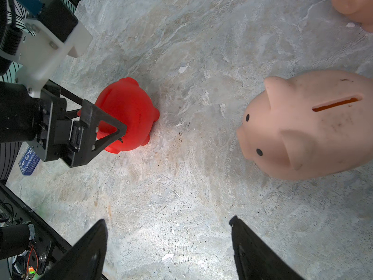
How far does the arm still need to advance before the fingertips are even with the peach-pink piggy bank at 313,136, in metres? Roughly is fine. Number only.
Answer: 0.06
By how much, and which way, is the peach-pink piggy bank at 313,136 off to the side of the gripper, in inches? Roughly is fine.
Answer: right: 5
